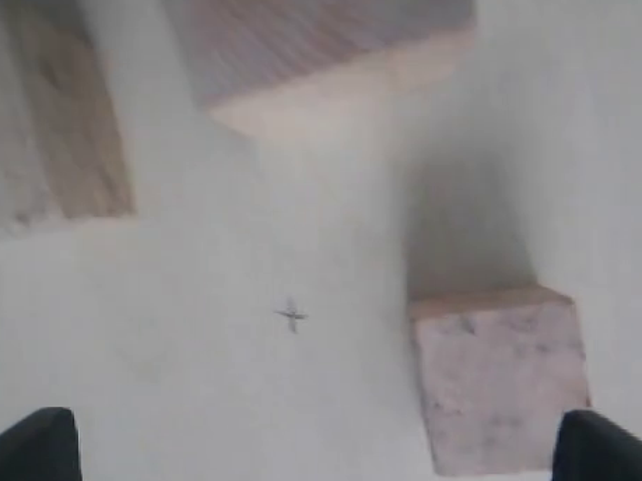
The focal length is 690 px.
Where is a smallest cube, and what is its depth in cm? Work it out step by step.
Location: (500, 354)
Opposite edges: (423, 392), (584, 372)
Size in the image = √((584 - 423)² + (392 - 372)²) = 162 px
Real size ≈ 3.7 cm
Distance = focal length × real size / size in the image = 690 × 3.7 / 162 = 15.8 cm
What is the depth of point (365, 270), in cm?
20.8
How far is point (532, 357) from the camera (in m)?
0.162
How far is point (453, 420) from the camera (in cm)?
16.6
